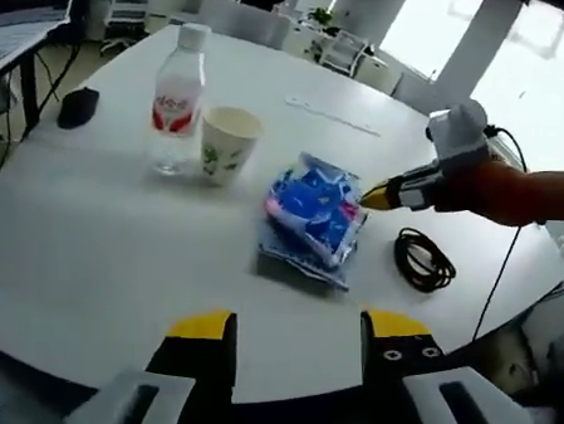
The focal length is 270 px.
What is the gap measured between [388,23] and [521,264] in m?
4.671

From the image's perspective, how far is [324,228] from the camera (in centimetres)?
29.1

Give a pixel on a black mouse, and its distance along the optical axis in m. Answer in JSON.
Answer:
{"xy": [78, 107], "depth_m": 0.281}

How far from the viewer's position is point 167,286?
21.4 cm

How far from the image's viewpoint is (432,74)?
273.9 centimetres

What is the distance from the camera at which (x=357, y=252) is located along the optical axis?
1.082ft

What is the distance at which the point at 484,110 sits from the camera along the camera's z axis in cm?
20.2

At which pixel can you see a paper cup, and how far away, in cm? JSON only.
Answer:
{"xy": [229, 144], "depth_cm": 27.0}

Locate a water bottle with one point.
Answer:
(176, 103)

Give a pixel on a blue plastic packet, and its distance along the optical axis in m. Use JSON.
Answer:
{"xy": [313, 220], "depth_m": 0.292}

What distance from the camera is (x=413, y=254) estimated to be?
37.0cm

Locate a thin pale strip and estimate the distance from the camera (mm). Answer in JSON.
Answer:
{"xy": [334, 117], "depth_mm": 631}

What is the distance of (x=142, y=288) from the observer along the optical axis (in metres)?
0.202

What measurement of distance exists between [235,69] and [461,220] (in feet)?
2.286

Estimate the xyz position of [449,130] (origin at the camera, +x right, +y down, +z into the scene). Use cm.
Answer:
(17.8, -8.6, 23.4)

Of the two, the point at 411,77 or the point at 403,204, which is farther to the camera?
the point at 411,77

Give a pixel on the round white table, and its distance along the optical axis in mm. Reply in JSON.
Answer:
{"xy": [91, 263], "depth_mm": 193}

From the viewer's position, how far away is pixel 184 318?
200mm

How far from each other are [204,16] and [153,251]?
112.2cm

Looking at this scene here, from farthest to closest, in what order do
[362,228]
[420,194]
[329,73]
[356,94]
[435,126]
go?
[329,73], [356,94], [362,228], [420,194], [435,126]

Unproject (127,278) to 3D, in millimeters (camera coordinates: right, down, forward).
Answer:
(-137, 60, 201)

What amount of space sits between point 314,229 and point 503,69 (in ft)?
10.412

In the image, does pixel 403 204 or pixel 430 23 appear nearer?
pixel 403 204
